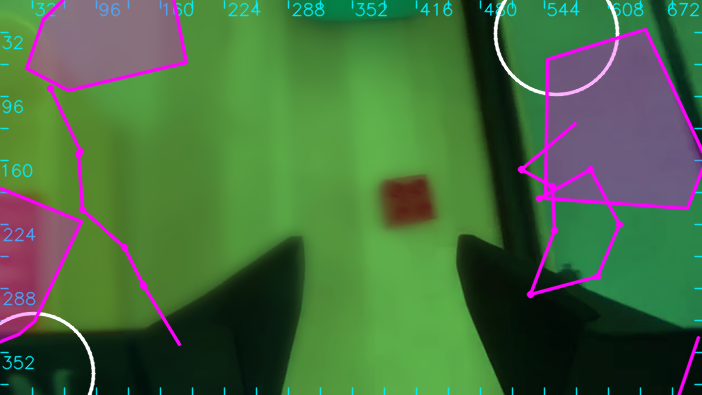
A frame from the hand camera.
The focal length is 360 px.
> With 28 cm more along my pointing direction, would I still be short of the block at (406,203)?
no
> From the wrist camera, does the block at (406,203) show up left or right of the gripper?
right
